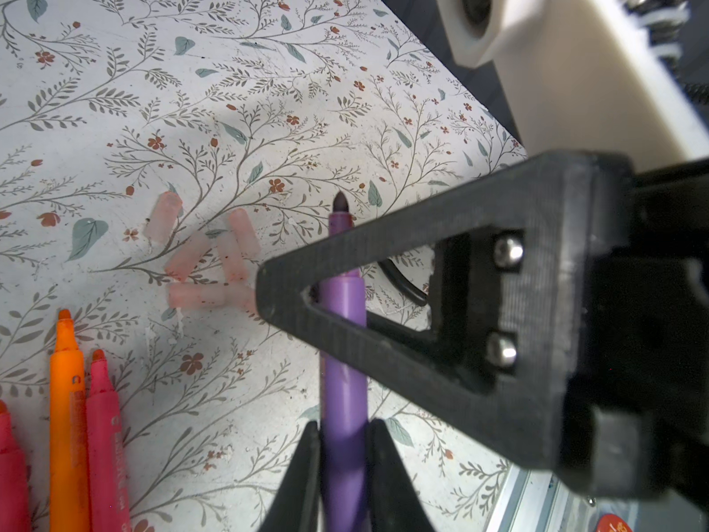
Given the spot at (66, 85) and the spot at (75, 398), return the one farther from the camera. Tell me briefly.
The spot at (66, 85) is deeper.
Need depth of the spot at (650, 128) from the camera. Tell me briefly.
Close to 74 mm.
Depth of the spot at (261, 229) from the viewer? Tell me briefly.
I'd say 257 mm.
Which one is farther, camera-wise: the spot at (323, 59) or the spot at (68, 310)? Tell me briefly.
The spot at (323, 59) lies farther out.
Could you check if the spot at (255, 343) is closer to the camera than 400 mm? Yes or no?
Yes
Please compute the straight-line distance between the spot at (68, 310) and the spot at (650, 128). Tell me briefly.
Just about 272 mm.
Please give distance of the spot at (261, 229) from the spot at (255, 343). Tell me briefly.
Approximately 92 mm.
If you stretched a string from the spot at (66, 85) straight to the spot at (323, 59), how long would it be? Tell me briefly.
They're about 271 mm apart.
